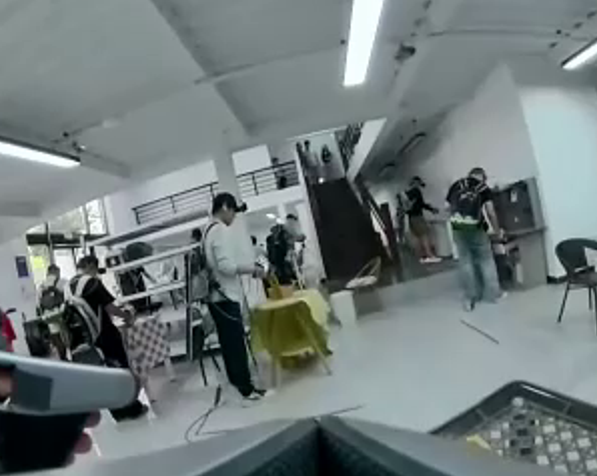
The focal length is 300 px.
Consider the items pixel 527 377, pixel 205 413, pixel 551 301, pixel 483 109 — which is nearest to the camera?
pixel 527 377

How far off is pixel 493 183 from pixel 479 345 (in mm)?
2646

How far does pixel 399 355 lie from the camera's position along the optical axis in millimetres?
2370

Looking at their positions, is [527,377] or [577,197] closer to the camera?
[527,377]

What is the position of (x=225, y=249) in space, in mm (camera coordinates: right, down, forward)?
(-537, 77, 2177)

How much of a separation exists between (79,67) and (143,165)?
2191 millimetres

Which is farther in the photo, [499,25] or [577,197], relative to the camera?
[577,197]

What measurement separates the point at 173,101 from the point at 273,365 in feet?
8.952

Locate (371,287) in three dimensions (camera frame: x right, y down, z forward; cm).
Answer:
(98.1, 65.4, 389.9)

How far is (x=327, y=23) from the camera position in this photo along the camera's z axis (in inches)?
88.22

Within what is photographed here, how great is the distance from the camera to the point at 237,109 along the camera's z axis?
11.215 feet

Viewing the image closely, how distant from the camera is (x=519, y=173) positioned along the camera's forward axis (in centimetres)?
317.4

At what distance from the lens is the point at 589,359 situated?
1330 mm

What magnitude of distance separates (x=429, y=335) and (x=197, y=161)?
359.7 cm

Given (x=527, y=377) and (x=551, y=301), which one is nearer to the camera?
(x=527, y=377)

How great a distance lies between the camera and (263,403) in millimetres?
2077

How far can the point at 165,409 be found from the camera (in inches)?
90.60

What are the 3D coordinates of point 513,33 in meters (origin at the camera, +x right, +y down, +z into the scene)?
(2.182, -2.201, 2.381)

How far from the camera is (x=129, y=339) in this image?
2466 millimetres

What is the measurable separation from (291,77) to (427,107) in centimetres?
243.9

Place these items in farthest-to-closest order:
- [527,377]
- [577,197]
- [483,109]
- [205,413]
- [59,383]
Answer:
[483,109] > [577,197] > [205,413] > [527,377] > [59,383]

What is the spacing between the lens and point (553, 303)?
2345 mm

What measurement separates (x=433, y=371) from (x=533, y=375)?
0.697m
